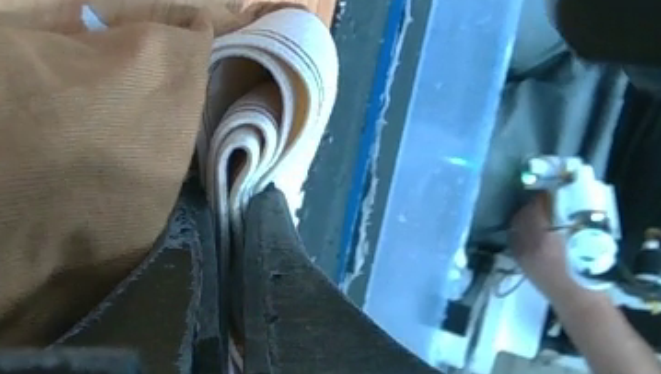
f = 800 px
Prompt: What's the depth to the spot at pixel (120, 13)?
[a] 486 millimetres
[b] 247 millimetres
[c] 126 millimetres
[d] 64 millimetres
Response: c

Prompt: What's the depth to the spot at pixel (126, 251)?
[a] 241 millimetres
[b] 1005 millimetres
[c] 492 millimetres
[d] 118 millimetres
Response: d

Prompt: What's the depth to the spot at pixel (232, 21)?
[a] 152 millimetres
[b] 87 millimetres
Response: a

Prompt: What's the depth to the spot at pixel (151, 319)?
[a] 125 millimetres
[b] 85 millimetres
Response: b

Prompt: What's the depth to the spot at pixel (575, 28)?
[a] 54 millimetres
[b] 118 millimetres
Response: b

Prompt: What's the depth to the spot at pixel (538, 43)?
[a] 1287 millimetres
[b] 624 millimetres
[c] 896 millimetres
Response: c

